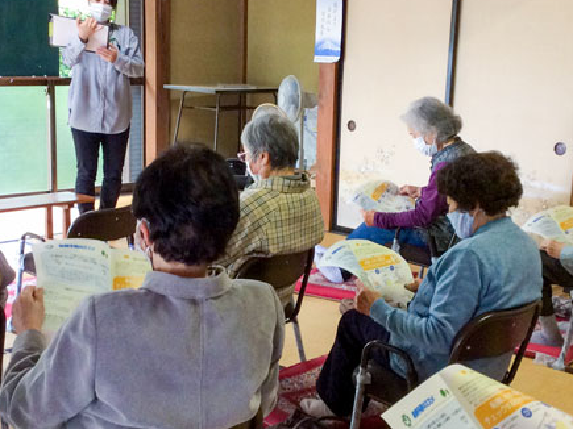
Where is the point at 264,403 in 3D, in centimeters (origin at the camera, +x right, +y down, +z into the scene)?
(-5, 42, 190)

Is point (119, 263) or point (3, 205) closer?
point (119, 263)

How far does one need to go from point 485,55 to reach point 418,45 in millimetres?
508

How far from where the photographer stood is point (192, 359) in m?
1.60

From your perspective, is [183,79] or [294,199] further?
[183,79]

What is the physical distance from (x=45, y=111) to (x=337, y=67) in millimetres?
2352

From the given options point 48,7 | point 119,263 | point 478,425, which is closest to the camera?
point 478,425

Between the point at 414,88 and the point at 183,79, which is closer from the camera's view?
the point at 414,88

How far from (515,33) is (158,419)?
429 cm

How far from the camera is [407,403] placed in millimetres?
1554

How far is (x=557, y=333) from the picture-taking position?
431cm

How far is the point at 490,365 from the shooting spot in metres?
2.68

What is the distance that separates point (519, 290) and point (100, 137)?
3700mm

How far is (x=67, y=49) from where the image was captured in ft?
18.0

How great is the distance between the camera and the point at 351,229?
6.33 m

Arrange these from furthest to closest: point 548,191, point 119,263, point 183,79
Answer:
point 183,79, point 548,191, point 119,263

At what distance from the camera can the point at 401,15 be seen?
5.81 metres

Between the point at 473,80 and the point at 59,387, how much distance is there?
14.5 ft

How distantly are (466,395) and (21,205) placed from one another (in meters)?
4.25

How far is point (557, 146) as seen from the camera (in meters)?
5.17

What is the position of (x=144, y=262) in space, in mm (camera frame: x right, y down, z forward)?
(-374, 126, 2236)

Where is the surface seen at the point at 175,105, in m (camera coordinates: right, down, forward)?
(-0.97, -0.95, 7.48)

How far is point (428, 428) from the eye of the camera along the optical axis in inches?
59.7
